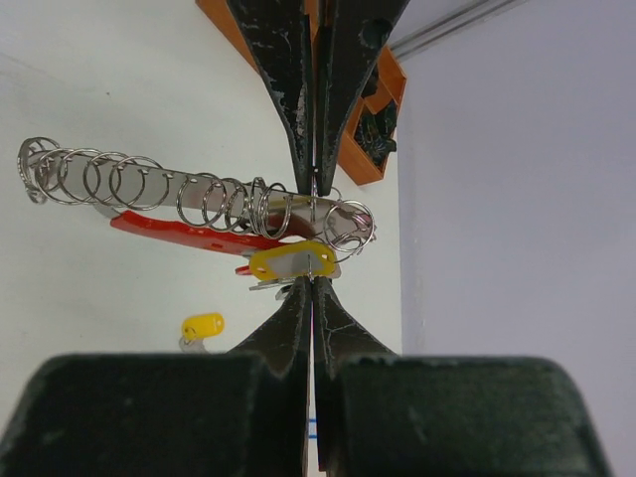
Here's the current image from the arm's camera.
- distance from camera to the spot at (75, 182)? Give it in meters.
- Approximately 0.149 m.
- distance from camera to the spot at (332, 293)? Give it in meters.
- Approximately 0.124 m.
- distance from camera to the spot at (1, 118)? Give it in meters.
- Approximately 0.288 m.
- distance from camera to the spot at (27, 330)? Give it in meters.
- Approximately 0.280 m.
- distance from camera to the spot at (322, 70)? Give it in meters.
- Approximately 0.112 m.
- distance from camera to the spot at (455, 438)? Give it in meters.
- Approximately 0.029 m.
